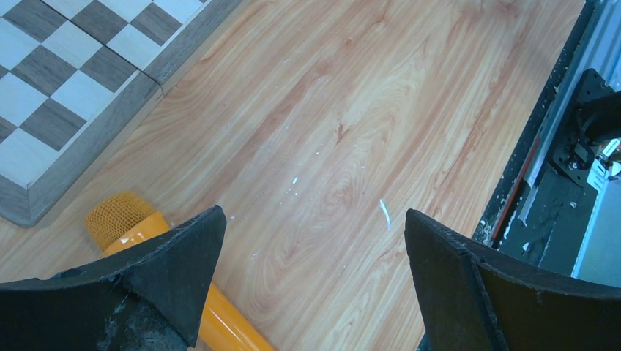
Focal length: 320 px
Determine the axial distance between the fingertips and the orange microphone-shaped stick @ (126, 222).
Around 1.4 inches.

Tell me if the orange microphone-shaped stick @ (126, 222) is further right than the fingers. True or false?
False.

